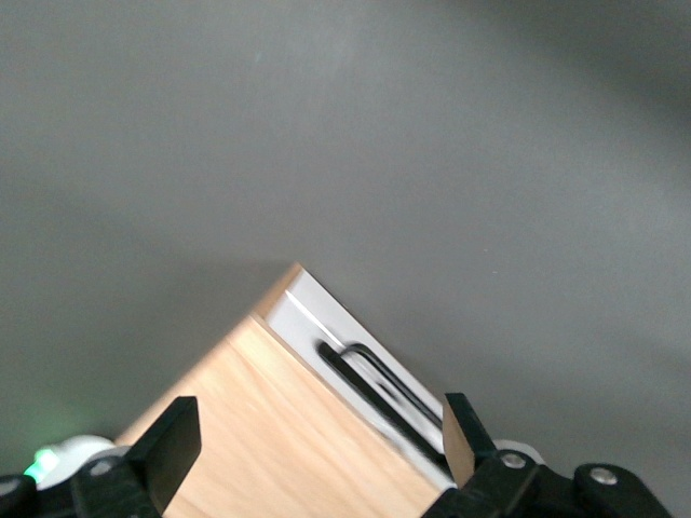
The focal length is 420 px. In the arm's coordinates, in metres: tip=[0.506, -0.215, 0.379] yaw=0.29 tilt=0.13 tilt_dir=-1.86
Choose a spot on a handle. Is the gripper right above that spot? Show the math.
Handle: at (366, 391)
Going straight down, the gripper lands at: (362, 252)
Offset right in the image ≈ 0.009 m
Offset up in the image ≈ -0.109 m
Image right, in the arm's axes = (cos(yaw), sin(yaw)) = (cos(0.29), sin(0.29)) = (0.958, 0.286)
Image up, in the arm's axes = (-sin(yaw), cos(yaw)) = (-0.286, 0.958)
Move = offset right * image right + offset up * image up = 0.009 * (0.958, 0.286) + (-0.109) * (-0.286, 0.958) = (0.040, -0.102) m
Goal = tip + move = (0.506, -0.215) + (0.040, -0.102) = (0.546, -0.317) m
Length of the move = sqrt(0.040^2 + (-0.102)^2) = 0.110 m
Lined up (within 0.02 m)? 0.110 >= 0.02, so no
